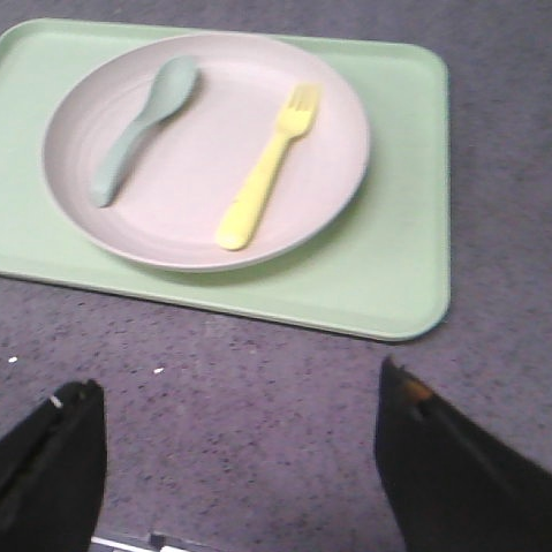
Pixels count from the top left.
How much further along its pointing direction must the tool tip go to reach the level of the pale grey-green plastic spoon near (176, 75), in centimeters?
The approach-axis offset between the TCP and the pale grey-green plastic spoon near (176, 75) is 37.4 centimeters.
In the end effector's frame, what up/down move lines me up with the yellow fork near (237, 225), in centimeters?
For the arm to point straight at the yellow fork near (237, 225), its up/down shift in the gripper frame is 3.5 centimeters down.
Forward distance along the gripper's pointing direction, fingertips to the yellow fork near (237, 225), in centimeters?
To be level with the yellow fork near (237, 225), the gripper must still advance 25.4 centimeters.
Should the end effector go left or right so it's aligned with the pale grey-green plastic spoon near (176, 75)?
Compared with the jaws, the pale grey-green plastic spoon near (176, 75) is off to the left.
